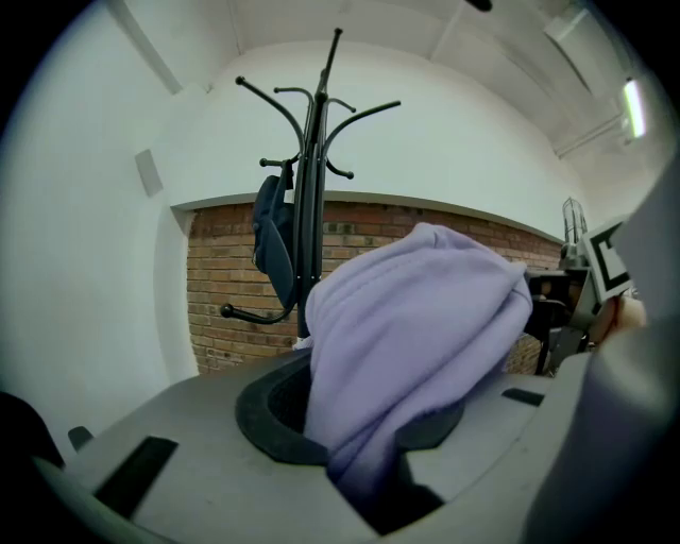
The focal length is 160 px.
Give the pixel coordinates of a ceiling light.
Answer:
(634, 107)

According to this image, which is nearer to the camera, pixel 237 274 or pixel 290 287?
pixel 290 287

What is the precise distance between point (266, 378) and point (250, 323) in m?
0.745

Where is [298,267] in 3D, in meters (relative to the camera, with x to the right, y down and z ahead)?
(-0.077, -0.004, 0.271)

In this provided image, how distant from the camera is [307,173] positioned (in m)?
0.274

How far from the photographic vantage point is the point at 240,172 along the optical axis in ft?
1.784

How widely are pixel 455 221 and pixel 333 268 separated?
0.704 metres

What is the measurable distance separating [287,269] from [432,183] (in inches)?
28.16

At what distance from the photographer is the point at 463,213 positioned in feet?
2.230

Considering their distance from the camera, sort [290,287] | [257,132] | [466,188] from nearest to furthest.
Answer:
1. [290,287]
2. [257,132]
3. [466,188]

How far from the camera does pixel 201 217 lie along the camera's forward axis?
0.667 m

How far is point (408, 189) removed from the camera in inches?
23.34

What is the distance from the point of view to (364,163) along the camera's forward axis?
58.2cm

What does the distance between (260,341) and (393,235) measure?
2.617 ft

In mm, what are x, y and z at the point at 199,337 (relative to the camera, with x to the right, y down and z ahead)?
(-755, 357, 640)

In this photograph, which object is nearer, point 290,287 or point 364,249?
point 290,287

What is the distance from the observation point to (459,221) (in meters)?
0.752

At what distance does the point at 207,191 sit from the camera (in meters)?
0.532
